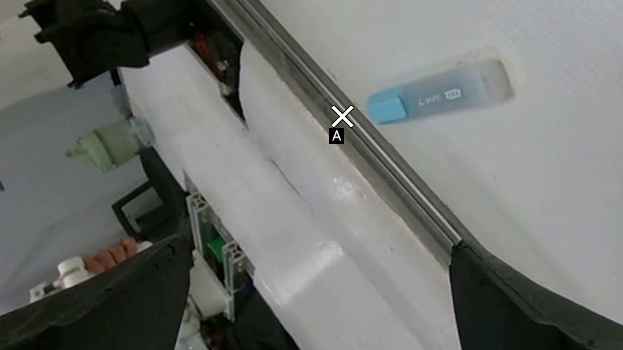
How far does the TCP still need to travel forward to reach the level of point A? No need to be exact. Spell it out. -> Twenty-four centimetres.
